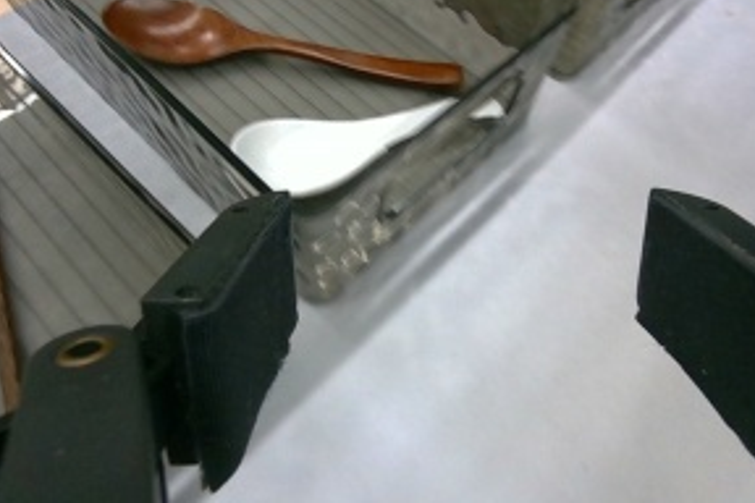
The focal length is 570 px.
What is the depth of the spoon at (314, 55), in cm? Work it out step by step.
Real span ≈ 17.8 cm
Opposite edges: (104, 20), (461, 80)
Apparent span = √((461 − 104)² + (80 − 20)²) = 362 px
Depth = focal length × real span / apparent span = 570 × 17.8 / 362 = 28.0 cm
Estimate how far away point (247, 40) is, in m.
0.287
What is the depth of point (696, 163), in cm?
29.6
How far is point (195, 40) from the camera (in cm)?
27.9
